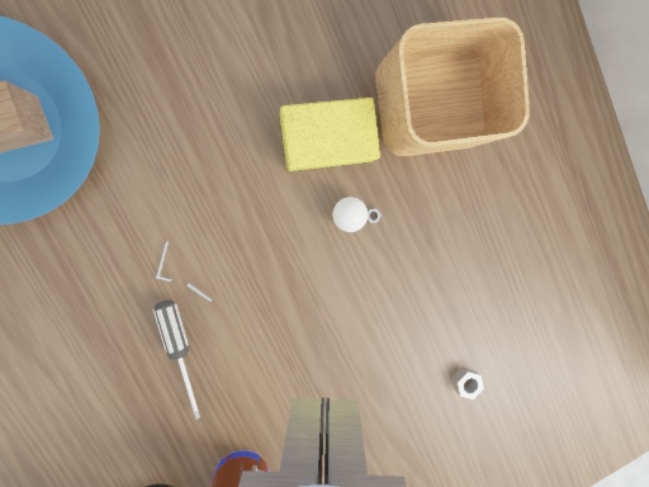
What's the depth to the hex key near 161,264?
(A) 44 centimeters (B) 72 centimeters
A
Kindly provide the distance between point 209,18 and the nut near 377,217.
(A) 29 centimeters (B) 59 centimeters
A
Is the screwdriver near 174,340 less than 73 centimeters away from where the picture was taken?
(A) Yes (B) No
A
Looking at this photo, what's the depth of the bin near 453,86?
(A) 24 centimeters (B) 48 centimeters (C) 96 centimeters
B
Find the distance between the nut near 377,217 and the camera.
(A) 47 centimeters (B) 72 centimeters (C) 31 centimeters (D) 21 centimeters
A
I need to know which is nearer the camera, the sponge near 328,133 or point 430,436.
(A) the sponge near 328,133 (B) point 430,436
A
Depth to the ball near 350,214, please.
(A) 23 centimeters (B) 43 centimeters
B
